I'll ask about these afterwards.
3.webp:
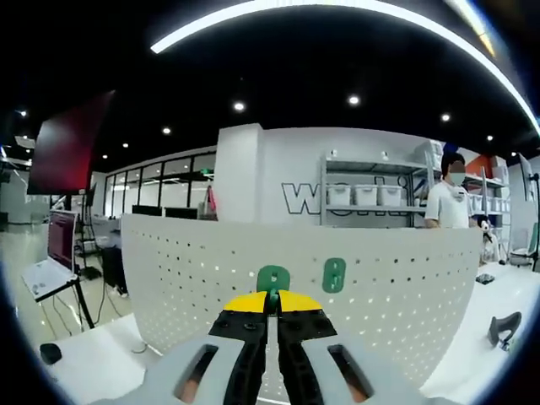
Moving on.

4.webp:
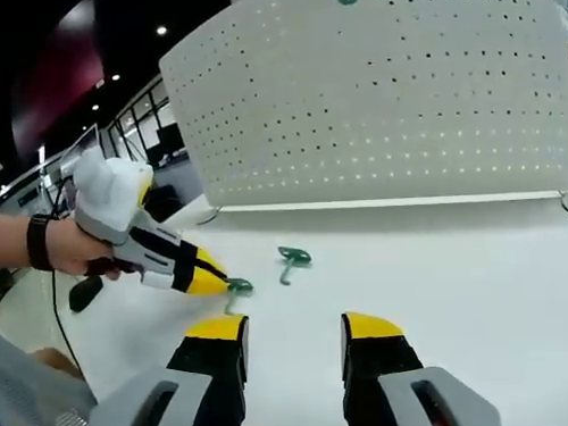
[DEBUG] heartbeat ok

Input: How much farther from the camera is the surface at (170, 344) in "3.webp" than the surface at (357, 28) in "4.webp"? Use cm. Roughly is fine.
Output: 4 cm.
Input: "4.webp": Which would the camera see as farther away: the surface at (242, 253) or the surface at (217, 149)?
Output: The surface at (217, 149).
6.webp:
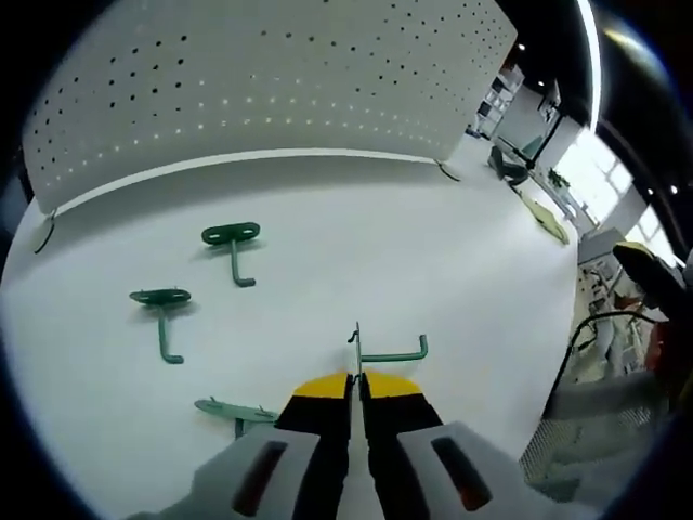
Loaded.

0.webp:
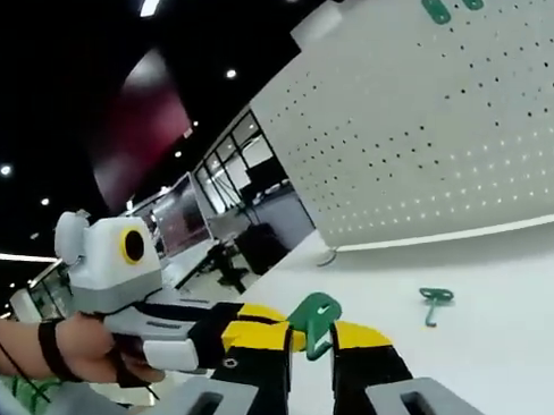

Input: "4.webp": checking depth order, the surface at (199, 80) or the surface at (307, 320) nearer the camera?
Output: The surface at (307, 320).
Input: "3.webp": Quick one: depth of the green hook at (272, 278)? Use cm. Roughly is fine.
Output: 12 cm.
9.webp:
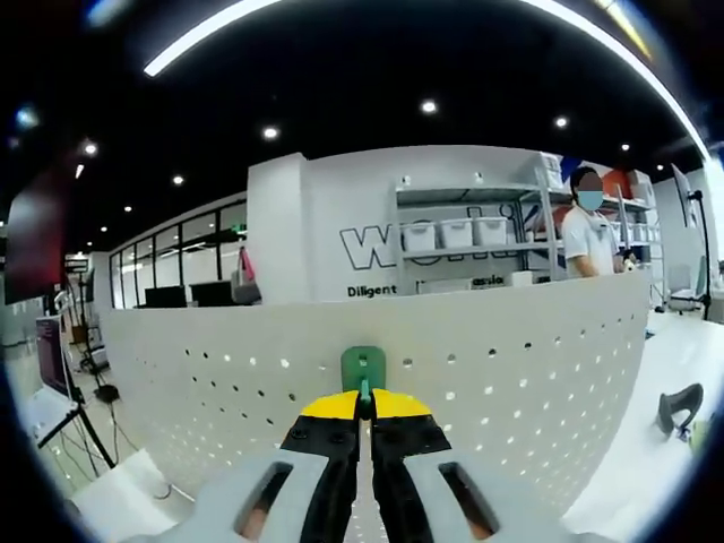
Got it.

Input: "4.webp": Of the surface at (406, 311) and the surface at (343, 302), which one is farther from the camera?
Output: The surface at (343, 302).
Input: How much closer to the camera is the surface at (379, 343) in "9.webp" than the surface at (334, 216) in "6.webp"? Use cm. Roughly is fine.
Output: 8 cm.
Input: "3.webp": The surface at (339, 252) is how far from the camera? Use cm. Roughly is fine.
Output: 19 cm.
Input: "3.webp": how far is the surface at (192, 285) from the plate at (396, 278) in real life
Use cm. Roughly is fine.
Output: 29 cm.
